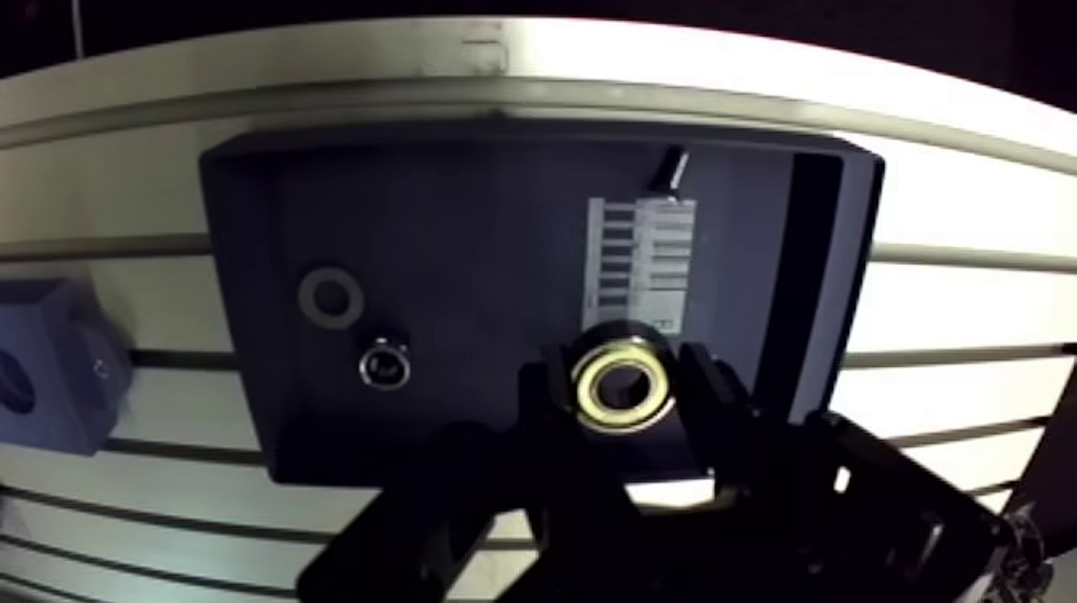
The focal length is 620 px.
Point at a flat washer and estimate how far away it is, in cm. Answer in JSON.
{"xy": [329, 297], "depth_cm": 20.4}
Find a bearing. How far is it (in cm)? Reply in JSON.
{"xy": [588, 385], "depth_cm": 17.6}
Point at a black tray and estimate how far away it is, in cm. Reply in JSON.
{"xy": [463, 209], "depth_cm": 19.5}
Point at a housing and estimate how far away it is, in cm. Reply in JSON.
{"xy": [42, 385], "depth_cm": 20.0}
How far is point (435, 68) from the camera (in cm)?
17.9
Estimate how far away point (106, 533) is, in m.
0.275
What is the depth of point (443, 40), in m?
0.175
